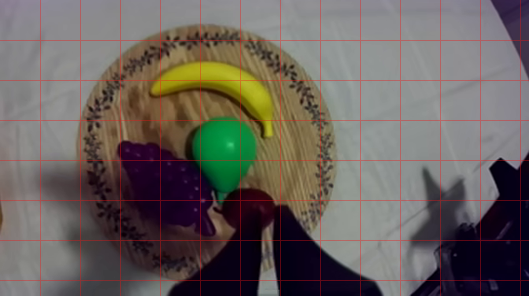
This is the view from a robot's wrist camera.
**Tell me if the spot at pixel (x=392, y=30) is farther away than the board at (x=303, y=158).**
yes

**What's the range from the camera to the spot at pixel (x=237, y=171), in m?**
0.325 metres

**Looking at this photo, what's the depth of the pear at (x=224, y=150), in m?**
0.314 metres

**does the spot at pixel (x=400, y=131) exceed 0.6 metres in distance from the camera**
no

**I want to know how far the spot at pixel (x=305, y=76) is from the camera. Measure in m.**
0.410 metres

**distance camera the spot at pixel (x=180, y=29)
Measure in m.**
0.367 metres

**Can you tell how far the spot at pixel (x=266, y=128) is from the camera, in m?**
0.378 metres

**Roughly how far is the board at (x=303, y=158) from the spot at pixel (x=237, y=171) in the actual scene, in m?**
0.108 metres

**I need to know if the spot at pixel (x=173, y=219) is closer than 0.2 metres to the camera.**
no

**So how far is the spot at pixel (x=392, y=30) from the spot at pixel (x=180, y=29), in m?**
0.386 metres

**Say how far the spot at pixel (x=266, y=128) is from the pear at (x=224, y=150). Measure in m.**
0.083 metres

